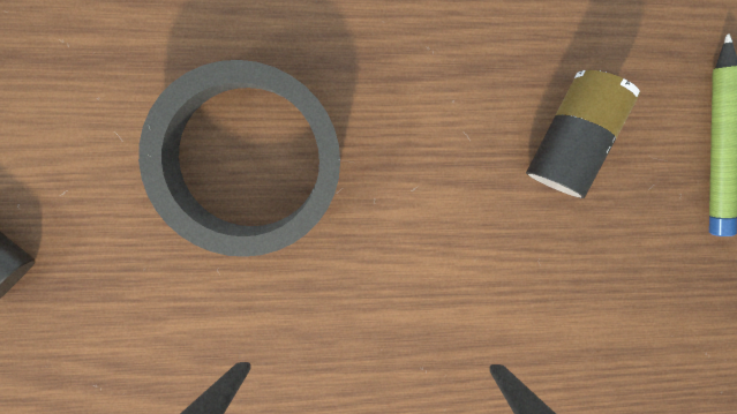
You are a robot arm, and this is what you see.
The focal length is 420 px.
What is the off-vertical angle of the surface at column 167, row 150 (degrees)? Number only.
0

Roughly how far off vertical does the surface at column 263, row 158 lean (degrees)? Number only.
90

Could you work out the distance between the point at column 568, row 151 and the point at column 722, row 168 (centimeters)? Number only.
11.0

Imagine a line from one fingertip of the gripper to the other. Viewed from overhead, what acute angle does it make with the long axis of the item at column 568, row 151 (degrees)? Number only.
65

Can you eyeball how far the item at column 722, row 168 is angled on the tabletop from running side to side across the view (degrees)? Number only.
84

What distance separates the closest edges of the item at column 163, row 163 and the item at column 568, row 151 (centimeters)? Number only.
10.4

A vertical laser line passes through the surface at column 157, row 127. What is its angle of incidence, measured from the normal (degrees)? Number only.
0

